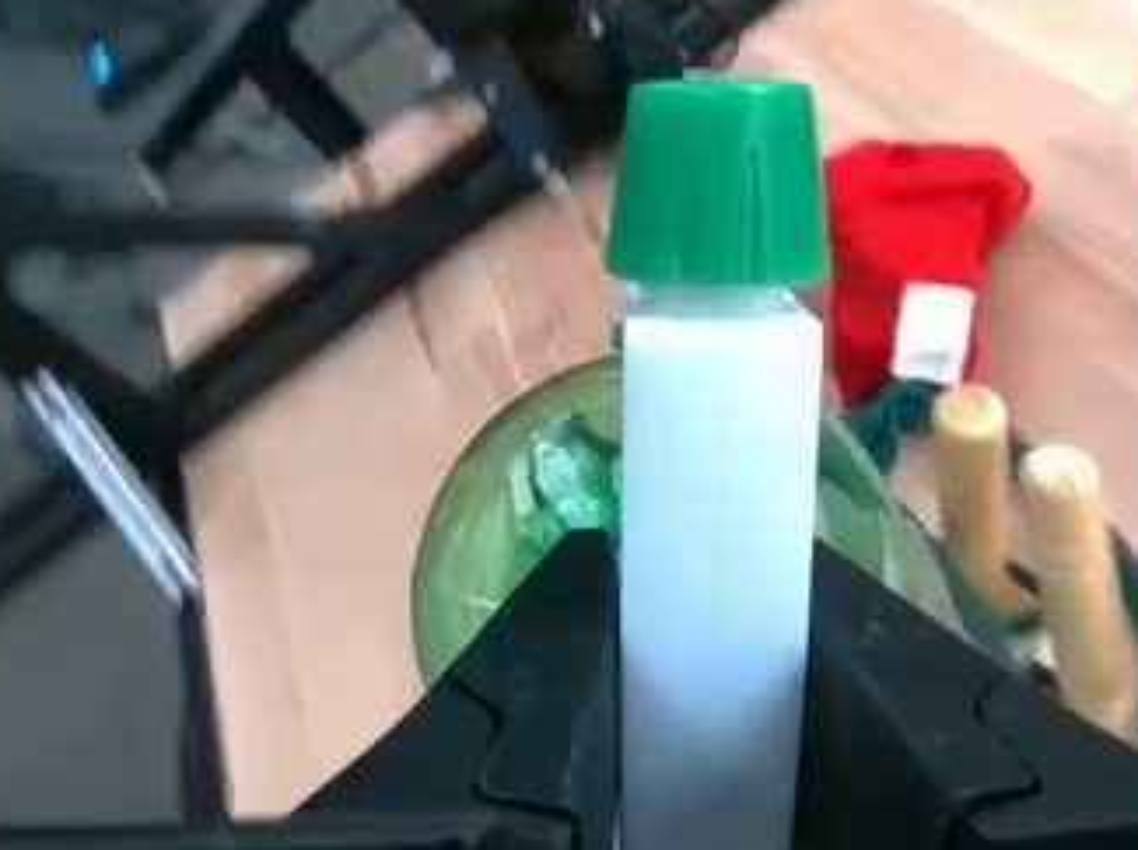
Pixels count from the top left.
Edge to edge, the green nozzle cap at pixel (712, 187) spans 15 millimetres.
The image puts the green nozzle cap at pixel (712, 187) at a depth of 78 millimetres.
